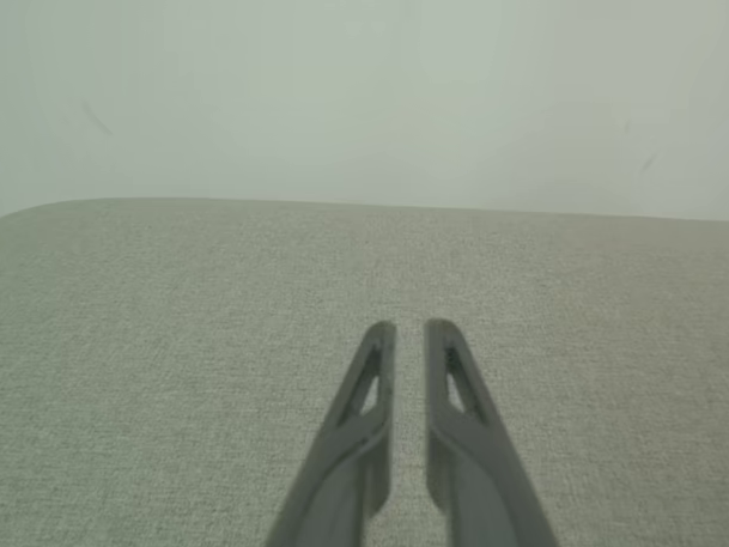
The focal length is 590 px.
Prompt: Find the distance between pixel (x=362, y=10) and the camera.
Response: 57.8 cm

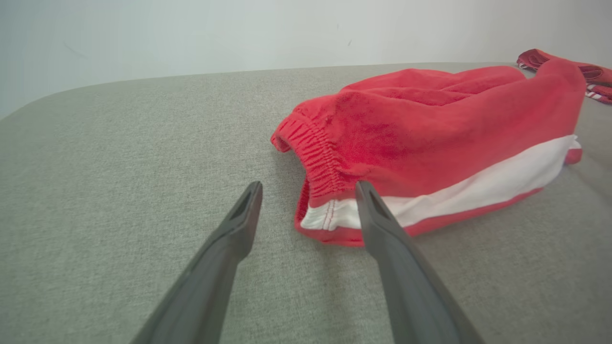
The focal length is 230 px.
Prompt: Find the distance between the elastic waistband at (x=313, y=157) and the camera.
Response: 11.8 cm

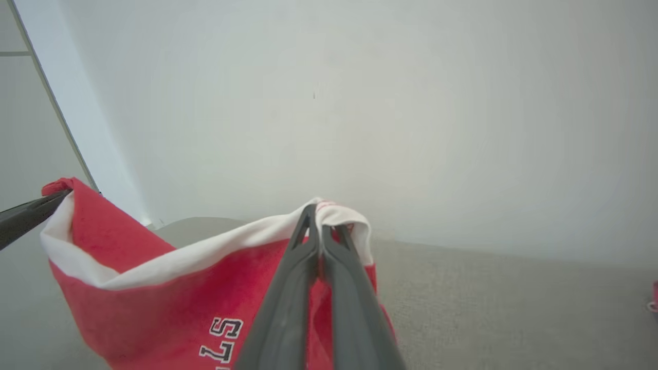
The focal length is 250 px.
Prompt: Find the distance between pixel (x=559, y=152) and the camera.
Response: 40.4 cm

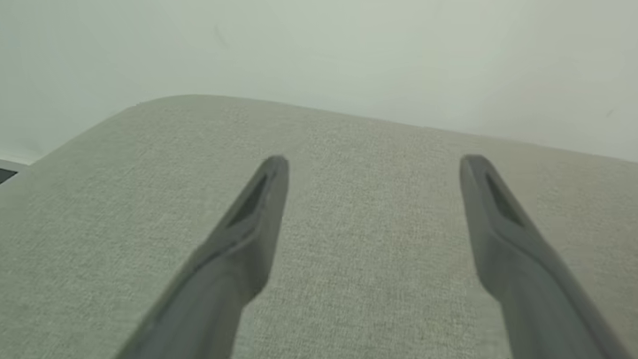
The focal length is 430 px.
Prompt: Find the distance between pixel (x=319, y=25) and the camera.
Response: 61.2 cm

